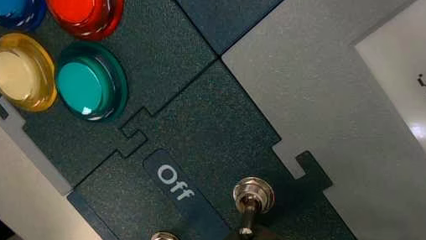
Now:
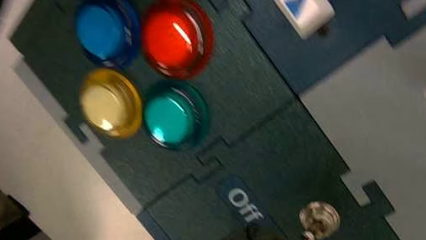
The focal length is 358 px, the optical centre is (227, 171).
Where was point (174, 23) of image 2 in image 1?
out of view
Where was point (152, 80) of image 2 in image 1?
[63, 43]
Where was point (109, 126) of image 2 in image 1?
[24, 97]
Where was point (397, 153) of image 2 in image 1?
[331, 118]
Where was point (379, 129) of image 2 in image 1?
[309, 91]
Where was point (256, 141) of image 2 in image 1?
[180, 109]
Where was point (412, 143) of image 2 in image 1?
[345, 106]
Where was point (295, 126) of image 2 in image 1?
[219, 90]
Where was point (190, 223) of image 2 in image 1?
[122, 204]
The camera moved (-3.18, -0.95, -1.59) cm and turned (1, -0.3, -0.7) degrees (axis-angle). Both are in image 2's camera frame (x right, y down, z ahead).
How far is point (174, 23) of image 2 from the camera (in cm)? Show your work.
Same point in image 1: out of view, so can't triangulate
Depth ≈ 14.7 cm
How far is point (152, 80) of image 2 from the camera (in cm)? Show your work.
Same point in image 1: (63, 43)
Lens distortion: small
With the camera's turn undone = (63, 43) rotated by (-1, 0.3, 0.7) degrees = (68, 48)
Disparity in x = 68 - 152 = -84 px
Pixels from centre = 68 - 227 = -159 px
Depth = (focal length × move right - pixels from centre × move ahead) / disparity = (358 × (-3.18) - (-159) × (-1.59)) / (-84) = (-1138.44 - 252.81) / (-84) = -1391.25 / (-84) = 16.6 cm
